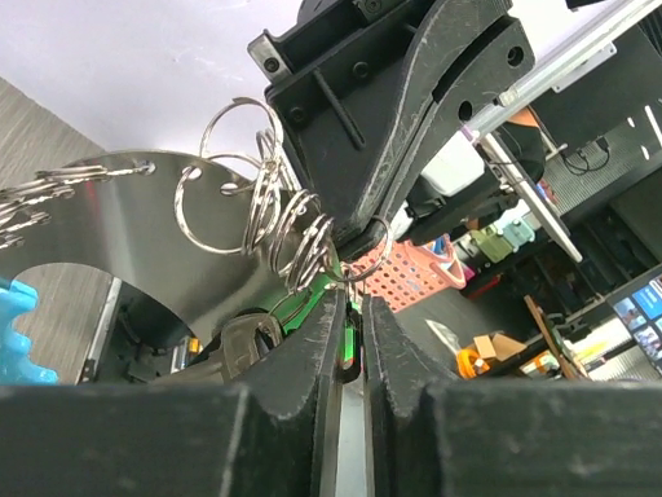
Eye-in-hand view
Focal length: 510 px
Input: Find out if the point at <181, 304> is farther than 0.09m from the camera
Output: Yes
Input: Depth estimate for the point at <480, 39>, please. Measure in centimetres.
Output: The camera sees the point at <480, 39> at a depth of 19.1cm.
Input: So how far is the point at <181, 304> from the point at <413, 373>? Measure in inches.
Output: The distance separating the point at <181, 304> and the point at <413, 373> is roughly 3.6in.
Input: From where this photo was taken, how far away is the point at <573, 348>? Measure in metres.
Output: The point at <573, 348> appears at a camera distance of 3.840m.
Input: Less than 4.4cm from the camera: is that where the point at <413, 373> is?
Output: No
